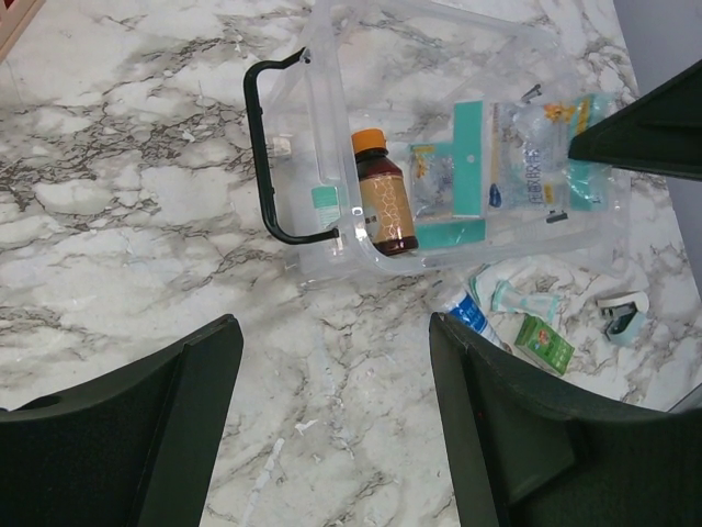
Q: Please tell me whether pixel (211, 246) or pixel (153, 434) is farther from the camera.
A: Pixel (211, 246).
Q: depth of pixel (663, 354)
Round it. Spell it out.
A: Fifty-five centimetres.
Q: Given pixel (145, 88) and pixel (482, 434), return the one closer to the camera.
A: Pixel (482, 434).
